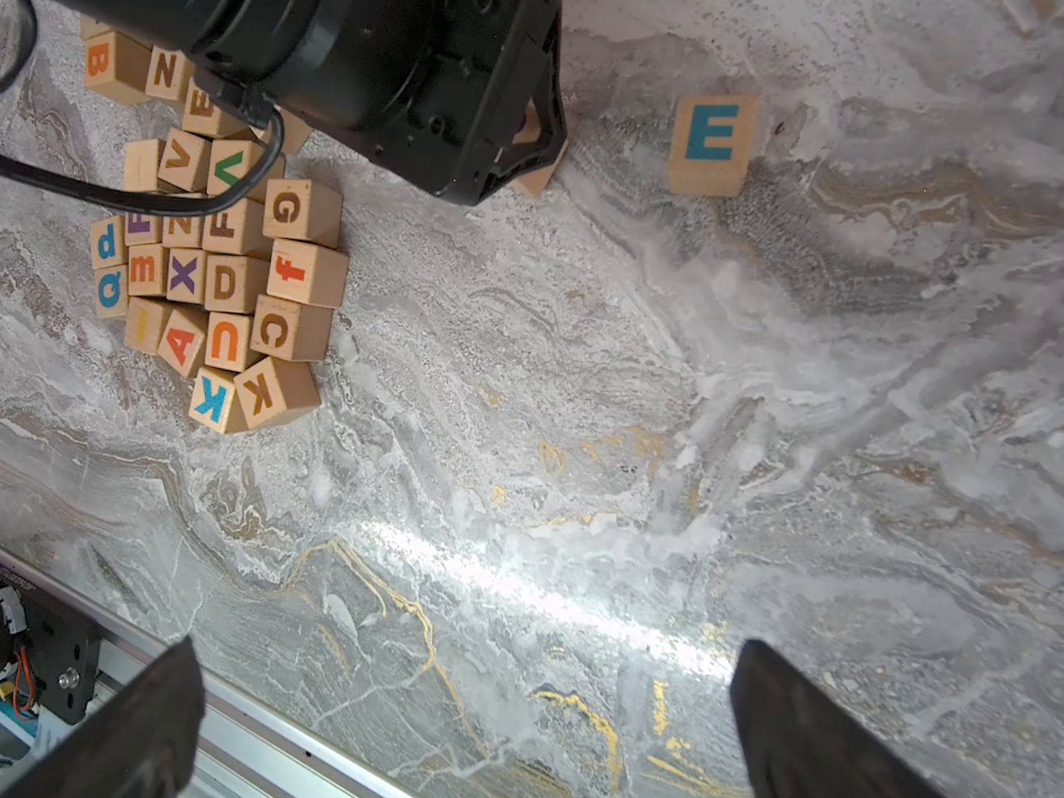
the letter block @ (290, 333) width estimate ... 41 mm
